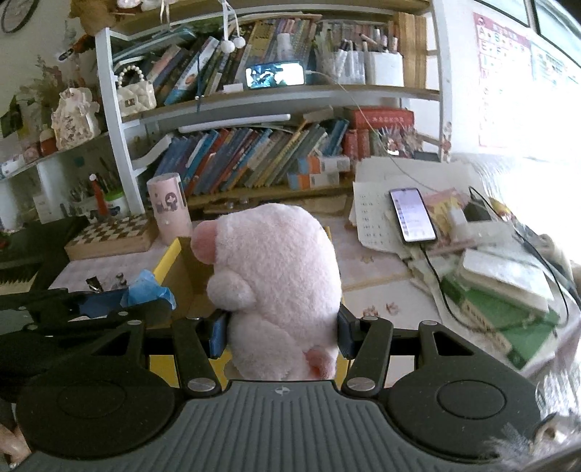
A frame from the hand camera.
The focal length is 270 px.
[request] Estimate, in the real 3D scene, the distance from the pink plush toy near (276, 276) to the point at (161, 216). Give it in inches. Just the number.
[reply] 22.3
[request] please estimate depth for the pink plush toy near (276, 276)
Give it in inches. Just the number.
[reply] 4.4
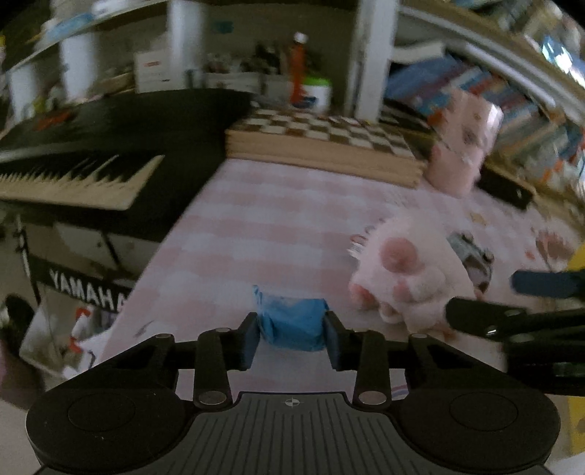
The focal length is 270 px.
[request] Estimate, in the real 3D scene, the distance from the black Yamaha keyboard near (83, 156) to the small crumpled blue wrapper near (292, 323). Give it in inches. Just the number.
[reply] 18.5
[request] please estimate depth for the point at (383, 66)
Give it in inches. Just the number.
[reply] 14.8
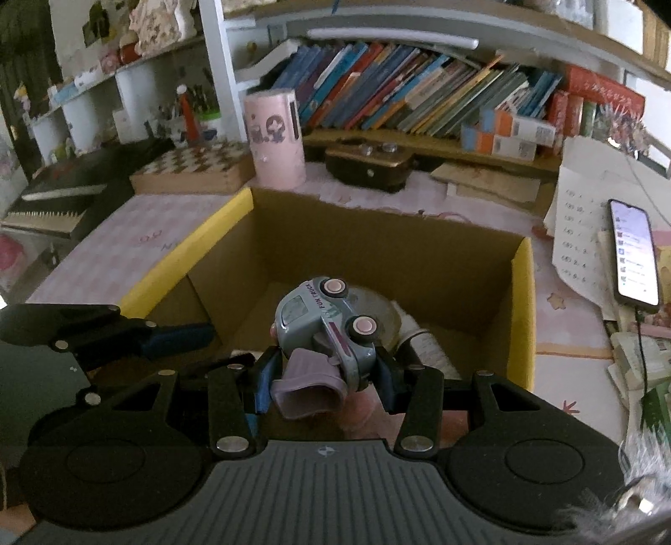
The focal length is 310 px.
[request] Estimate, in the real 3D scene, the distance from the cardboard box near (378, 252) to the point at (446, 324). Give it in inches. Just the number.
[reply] 3.8
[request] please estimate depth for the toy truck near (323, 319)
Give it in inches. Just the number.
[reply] 5.2
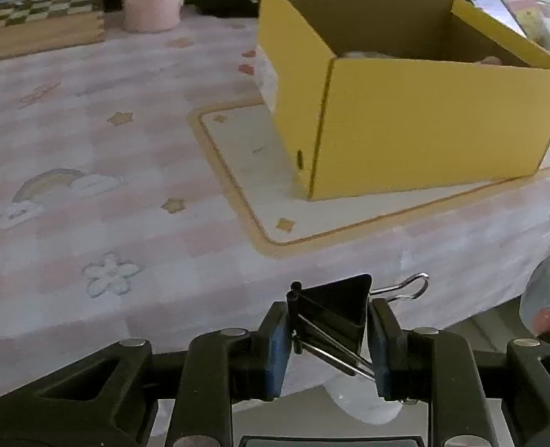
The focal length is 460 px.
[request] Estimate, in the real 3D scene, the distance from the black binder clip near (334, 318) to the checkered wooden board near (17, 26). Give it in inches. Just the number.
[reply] 23.5
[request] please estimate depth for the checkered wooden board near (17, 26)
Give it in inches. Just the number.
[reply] 20.1
